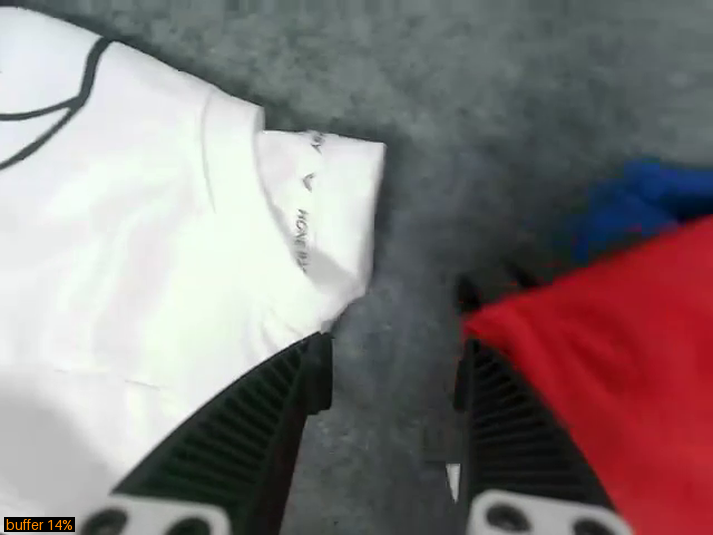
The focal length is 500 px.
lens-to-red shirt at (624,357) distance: 5.6in
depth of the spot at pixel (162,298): 7.8in
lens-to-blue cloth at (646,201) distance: 7.4in
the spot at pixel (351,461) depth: 8.3in
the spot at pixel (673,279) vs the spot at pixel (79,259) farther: the spot at pixel (79,259)
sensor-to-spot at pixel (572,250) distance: 8.1in
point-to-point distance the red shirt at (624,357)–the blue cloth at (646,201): 3.0in
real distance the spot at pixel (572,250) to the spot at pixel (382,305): 3.1in
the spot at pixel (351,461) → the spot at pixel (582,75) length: 7.2in
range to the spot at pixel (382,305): 8.1in
